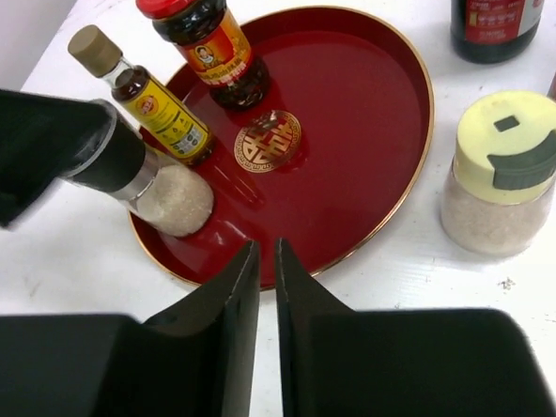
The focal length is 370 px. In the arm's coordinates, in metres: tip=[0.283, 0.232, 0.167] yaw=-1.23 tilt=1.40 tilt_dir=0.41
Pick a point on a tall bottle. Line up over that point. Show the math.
Tall bottle: pixel (496, 6)
Spot straight below the gripper: (350, 316)
Error right in the image ≈ 0.140 m
Error up in the image ≈ 0.188 m
Image right, in the arm's axes = (cos(yaw), sin(yaw)) = (cos(-1.23), sin(-1.23)) = (0.334, -0.942)
Image up, in the arm's axes = (-sin(yaw), cos(yaw)) = (0.942, 0.334)
Move = error right × image right + error up × image up = 0.140 × (0.334, -0.942) + 0.188 × (0.942, 0.334) = (0.224, -0.069) m
Goal = tip + move = (0.283, 0.232) + (0.224, -0.069) = (0.507, 0.163) m
Distance to move = √(0.224² + (-0.069)²) = 0.234 m
Lined up to begin with (within 0.02 m)? 0.234 ≥ 0.02, so no
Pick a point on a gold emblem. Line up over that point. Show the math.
Gold emblem: pixel (269, 142)
Spot straight below the gripper: (350, 316)
Error right in the image ≈ -0.060 m
Error up in the image ≈ 0.167 m
Image right, in the arm's axes = (cos(yaw), sin(yaw)) = (cos(-1.23), sin(-1.23)) = (0.334, -0.942)
Image up, in the arm's axes = (-sin(yaw), cos(yaw)) = (0.942, 0.334)
Move = error right × image right + error up × image up = -0.060 × (0.334, -0.942) + 0.167 × (0.942, 0.334) = (0.137, 0.112) m
Goal = tip + move = (0.283, 0.232) + (0.137, 0.112) = (0.420, 0.344) m
Distance to move = √(0.137² + 0.112²) = 0.177 m
Lined up to begin with (within 0.02 m)? 0.177 ≥ 0.02, so no
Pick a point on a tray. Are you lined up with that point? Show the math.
Tray: pixel (349, 98)
Spot straight below the gripper: (350, 316)
Error right in the image ≈ 0.022 m
Error up in the image ≈ 0.193 m
Image right, in the arm's axes = (cos(yaw), sin(yaw)) = (cos(-1.23), sin(-1.23)) = (0.334, -0.942)
Image up, in the arm's axes = (-sin(yaw), cos(yaw)) = (0.942, 0.334)
Move = error right × image right + error up × image up = 0.022 × (0.334, -0.942) + 0.193 × (0.942, 0.334) = (0.189, 0.044) m
Goal = tip + move = (0.283, 0.232) + (0.189, 0.044) = (0.472, 0.276) m
Distance to move = √(0.189² + 0.044²) = 0.194 m
Lined up (within 0.02 m)? 0.194 ≥ 0.02, so no
